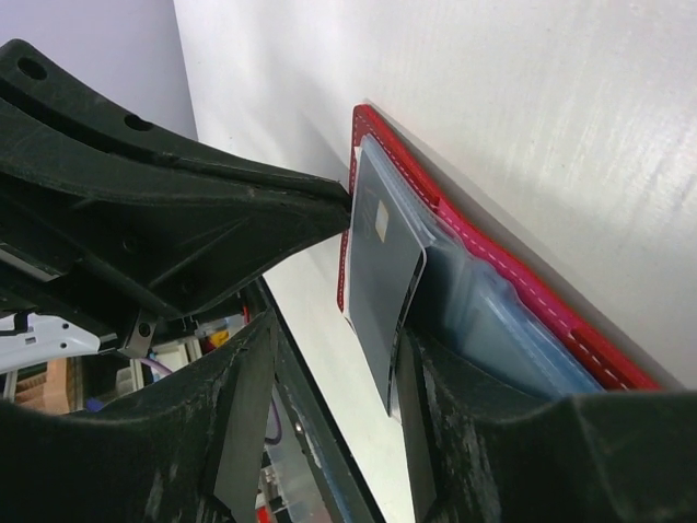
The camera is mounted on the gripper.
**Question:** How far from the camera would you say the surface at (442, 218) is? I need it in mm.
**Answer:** 111 millimeters

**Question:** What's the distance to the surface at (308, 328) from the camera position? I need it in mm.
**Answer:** 298 millimeters

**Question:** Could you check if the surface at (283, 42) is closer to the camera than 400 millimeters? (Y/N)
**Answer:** Y

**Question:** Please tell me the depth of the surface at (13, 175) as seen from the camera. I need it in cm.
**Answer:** 12.0 centimeters

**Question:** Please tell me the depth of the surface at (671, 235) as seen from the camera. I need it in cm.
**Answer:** 6.7 centimeters

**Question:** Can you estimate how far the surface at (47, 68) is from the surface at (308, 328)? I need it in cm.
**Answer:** 20.5 centimeters

